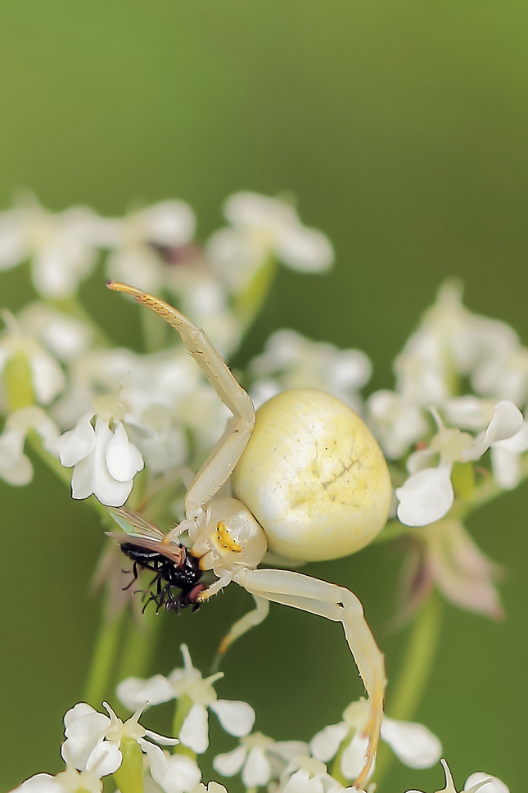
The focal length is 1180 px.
How far away does point (x=210, y=291) sit from the point where this was shot, in cm? Leave out the unit.
=> 6.2
depth of the black fly @ (x=159, y=561)
In cm, please. Leave out the unit.
=> 4.4
What is the distance between the camera and the white crab spider @ (x=287, y=502), in cm? Leave out the unit.
=> 4.4
At what distance from the camera does the white flower @ (x=197, y=697) appear, in cm? Leave out the unit.
=> 4.5
How much is the distance from point (x=210, y=291) to the white crab spider @ (x=287, y=502), in cm? Leave out the unit.
=> 2.1
How far apart, point to point, are the white flower @ (x=197, y=697) and the black fly @ (x=159, y=561), in cm? Leave out the unit.
=> 0.6
